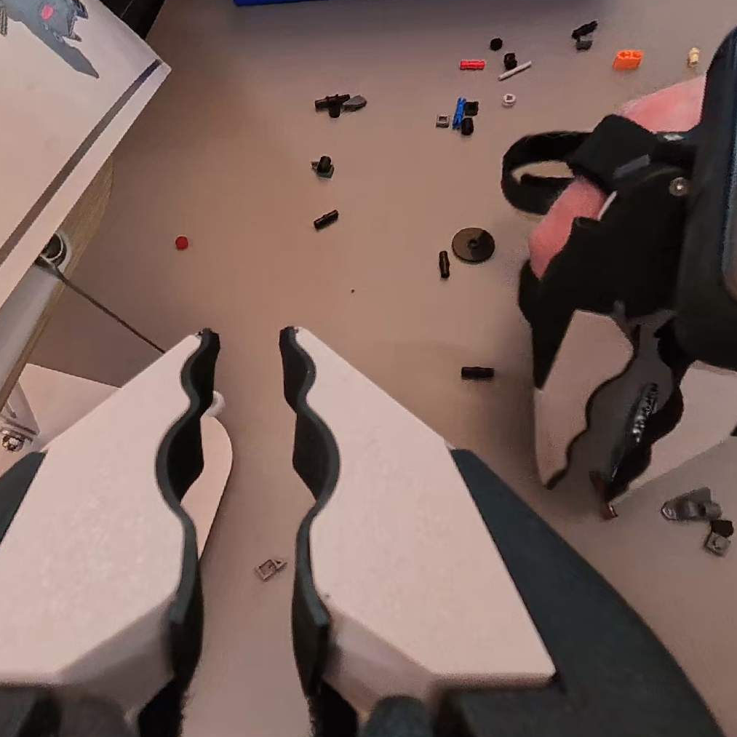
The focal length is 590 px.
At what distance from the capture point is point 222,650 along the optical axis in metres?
0.268

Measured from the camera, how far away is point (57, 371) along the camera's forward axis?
12.73 inches

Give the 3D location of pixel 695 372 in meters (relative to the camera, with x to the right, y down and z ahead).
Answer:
(0.115, 0.003, 0.247)

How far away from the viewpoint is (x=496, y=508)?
3.47 inches

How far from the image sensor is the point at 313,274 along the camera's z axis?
1.184 ft

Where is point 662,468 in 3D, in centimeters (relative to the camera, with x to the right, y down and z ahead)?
(11.7, 4.3, 27.3)

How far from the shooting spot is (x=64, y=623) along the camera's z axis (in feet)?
0.198

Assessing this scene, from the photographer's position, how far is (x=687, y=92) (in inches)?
9.41

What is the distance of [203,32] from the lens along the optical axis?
1.471 feet

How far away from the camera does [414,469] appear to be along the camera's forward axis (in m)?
0.093

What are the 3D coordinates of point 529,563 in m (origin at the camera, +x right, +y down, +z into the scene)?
(0.019, 0.025, 0.080)

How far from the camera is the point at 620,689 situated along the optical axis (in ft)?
0.218
